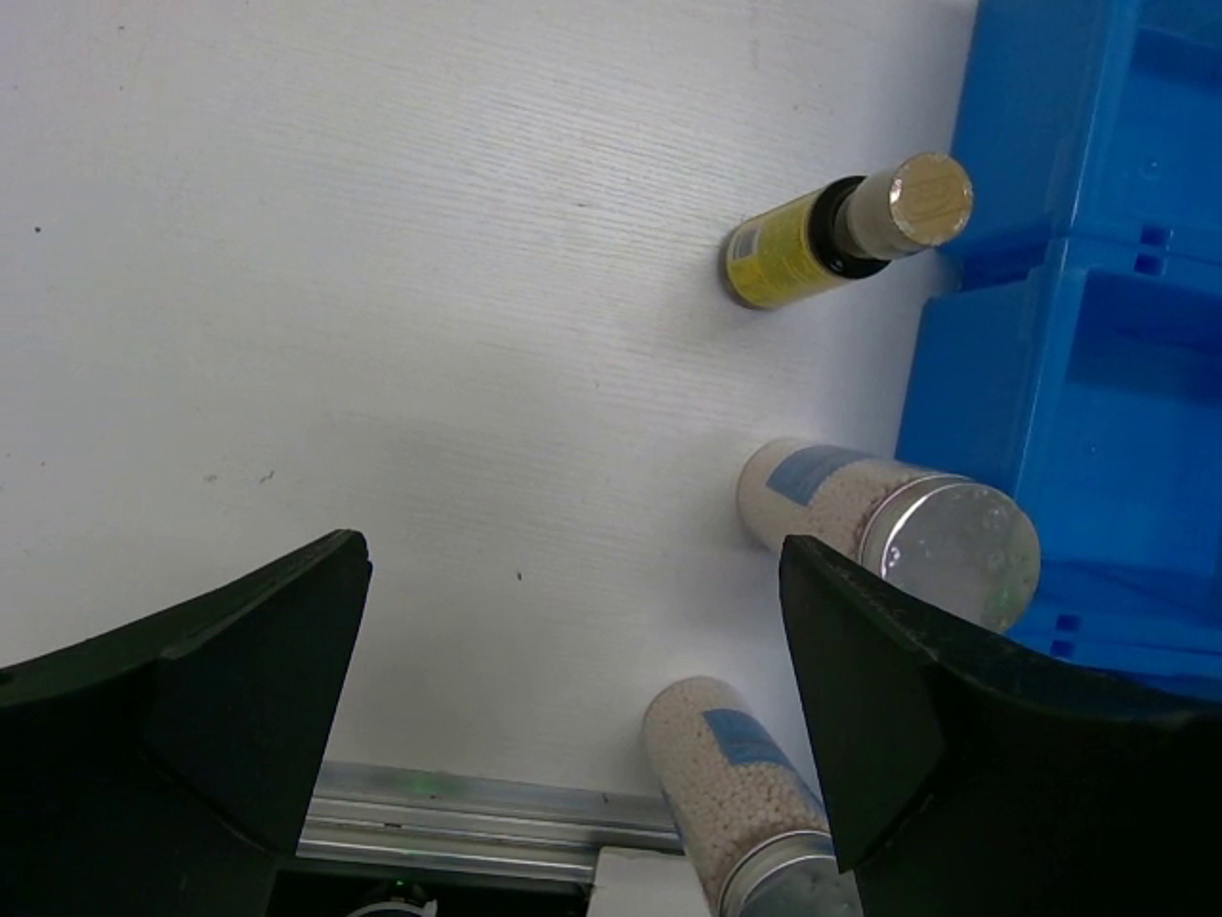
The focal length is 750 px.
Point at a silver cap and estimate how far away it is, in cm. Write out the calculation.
Pixel: (948, 539)
Opposite edges: (880, 508), (1037, 581)
Span in pixels = √((1037 - 880)² + (581 - 508)²) = 173 px
Physical span ≈ 5.8 cm
Depth = focal length · physical span / span in pixels = 750 · 5.8 / 173 = 25.1 cm
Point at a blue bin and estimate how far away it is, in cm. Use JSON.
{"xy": [1089, 134], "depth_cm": 27.3}
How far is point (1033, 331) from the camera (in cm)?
28.8
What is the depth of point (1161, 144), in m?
0.39
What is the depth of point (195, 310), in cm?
34.4
